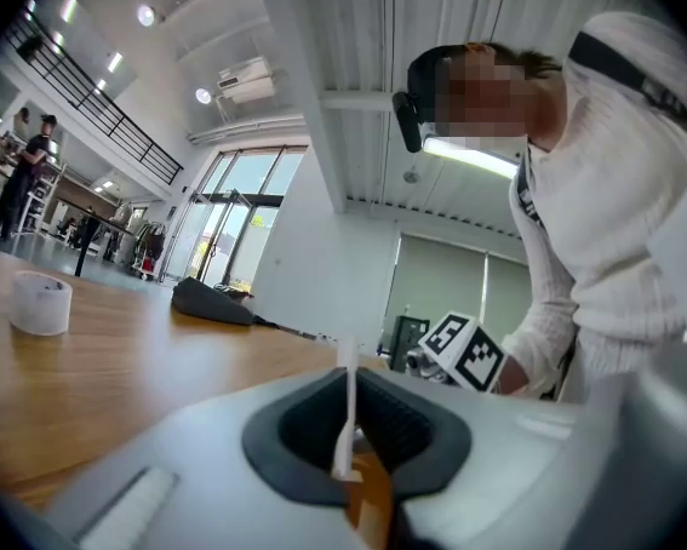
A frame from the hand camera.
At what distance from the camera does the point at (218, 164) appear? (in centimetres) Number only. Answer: 436
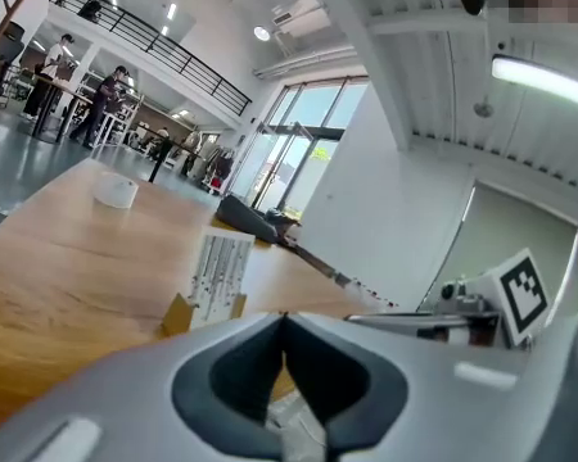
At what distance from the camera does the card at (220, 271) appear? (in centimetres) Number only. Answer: 24
